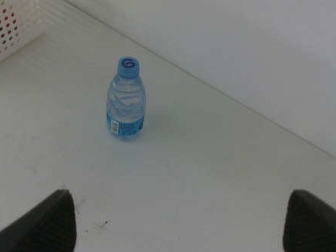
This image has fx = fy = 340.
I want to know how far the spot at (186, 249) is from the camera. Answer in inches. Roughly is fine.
21 in.
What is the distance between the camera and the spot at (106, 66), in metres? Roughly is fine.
0.71 m.
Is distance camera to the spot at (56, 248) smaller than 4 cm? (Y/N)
N.
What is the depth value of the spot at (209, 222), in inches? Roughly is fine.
22 in.
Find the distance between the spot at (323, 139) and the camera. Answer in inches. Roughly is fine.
26 in.
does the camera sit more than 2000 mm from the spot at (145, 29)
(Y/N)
N.
